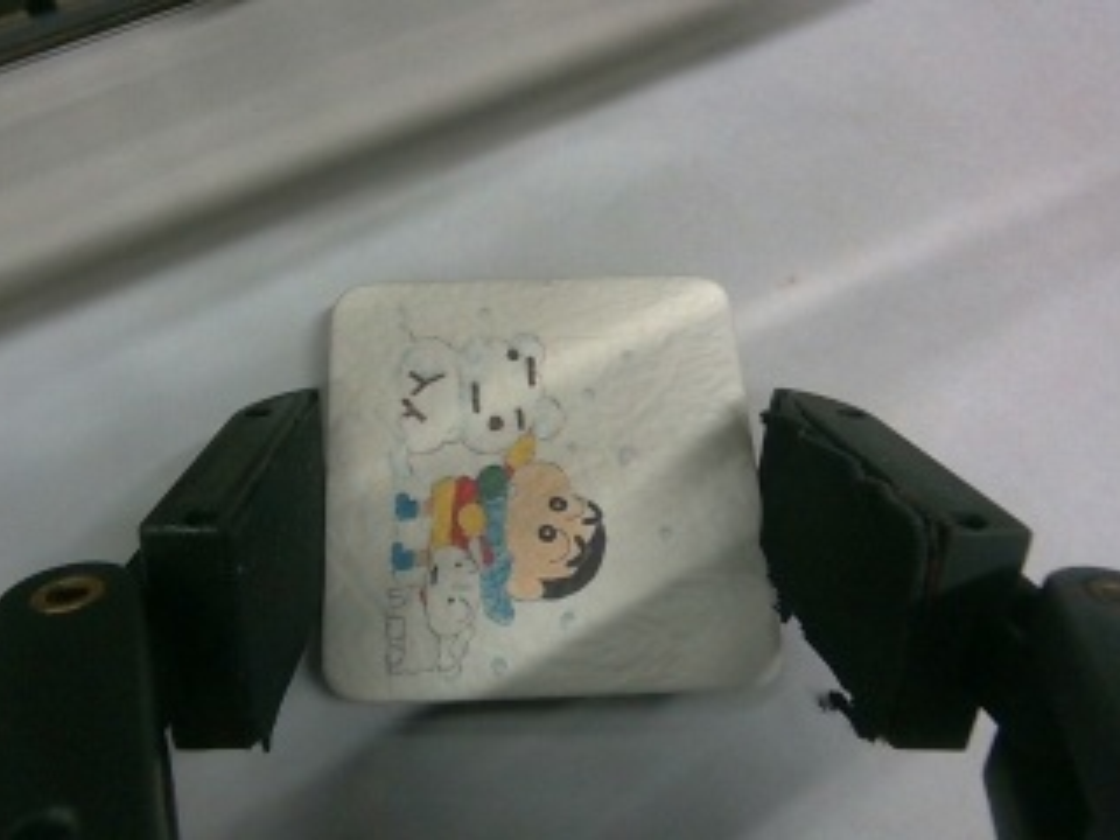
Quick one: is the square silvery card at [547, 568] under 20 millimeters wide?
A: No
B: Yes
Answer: A
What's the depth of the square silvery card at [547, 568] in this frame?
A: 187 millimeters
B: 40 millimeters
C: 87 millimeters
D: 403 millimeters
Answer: C
